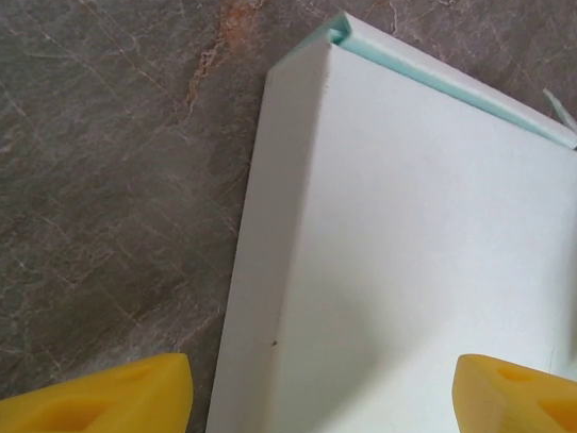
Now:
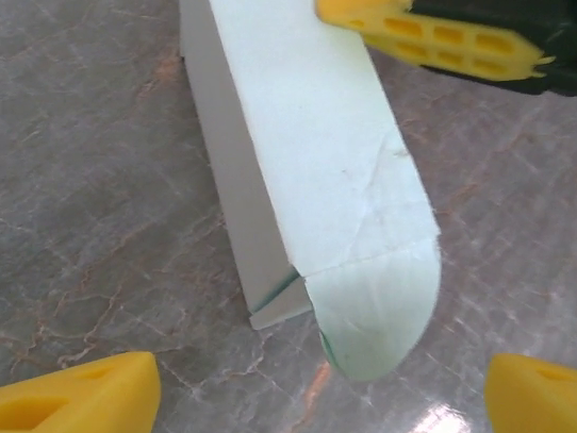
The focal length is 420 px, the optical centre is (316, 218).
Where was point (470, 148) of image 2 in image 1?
hidden
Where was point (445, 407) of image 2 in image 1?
out of view
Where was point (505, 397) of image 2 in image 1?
on the gripper
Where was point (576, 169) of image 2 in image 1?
out of view
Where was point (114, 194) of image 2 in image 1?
[160, 269]
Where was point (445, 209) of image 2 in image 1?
hidden
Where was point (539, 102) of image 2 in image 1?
out of view
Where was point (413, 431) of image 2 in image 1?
out of view
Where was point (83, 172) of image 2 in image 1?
[105, 233]
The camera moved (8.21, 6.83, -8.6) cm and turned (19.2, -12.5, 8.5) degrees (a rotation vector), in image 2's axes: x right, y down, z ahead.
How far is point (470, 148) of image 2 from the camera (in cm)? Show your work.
Match in image 1: hidden, so can't triangulate
Depth ≈ 27.1 cm
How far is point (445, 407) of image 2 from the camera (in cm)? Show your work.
Match in image 1: out of view, so can't triangulate
Depth ≈ 20.9 cm
